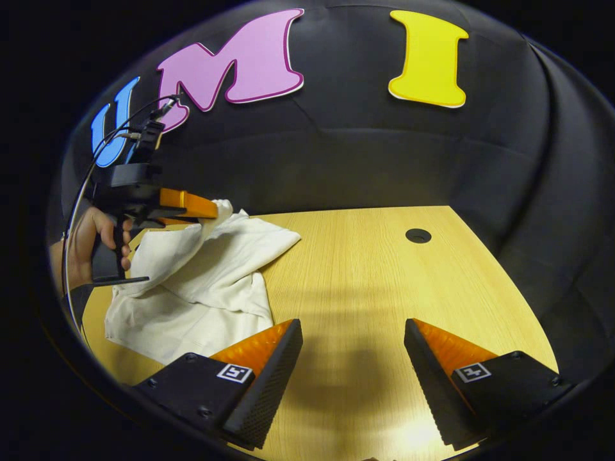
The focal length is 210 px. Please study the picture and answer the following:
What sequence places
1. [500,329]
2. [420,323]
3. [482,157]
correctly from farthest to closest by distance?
[482,157], [500,329], [420,323]

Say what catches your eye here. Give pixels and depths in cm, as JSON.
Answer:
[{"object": "table", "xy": [373, 269], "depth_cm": 32.6}]

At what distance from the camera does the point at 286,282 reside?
0.339 m

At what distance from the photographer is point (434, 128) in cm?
31.2

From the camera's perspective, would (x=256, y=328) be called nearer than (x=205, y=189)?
Yes

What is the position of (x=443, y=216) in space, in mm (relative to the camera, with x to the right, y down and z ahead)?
(331, -42, 425)

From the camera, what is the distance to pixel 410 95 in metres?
0.270

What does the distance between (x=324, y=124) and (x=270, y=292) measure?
0.356m

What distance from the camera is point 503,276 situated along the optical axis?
237 millimetres

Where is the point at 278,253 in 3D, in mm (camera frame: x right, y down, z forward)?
(-57, 48, 389)

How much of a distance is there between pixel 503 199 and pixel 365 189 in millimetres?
397

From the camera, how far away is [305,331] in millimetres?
248

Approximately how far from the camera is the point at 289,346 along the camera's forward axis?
0.110 metres

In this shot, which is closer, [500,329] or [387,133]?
[500,329]

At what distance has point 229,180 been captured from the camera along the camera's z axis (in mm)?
480

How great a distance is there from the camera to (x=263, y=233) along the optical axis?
447 millimetres

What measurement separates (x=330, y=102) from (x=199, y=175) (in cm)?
36.7

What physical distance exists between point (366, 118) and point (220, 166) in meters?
0.345
